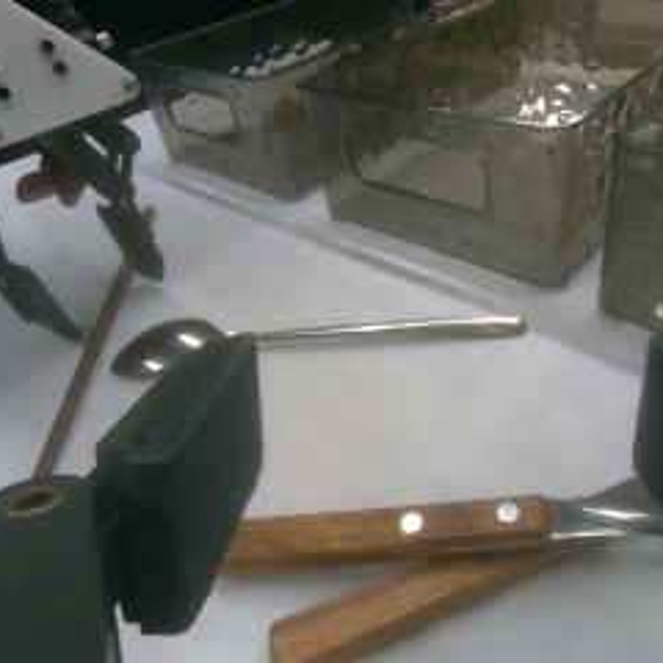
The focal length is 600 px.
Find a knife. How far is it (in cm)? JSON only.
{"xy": [448, 529], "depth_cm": 16.4}
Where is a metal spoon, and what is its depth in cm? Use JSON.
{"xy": [147, 352], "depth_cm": 27.2}
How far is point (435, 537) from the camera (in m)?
0.16
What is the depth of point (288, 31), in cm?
49.3
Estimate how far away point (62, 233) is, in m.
0.38
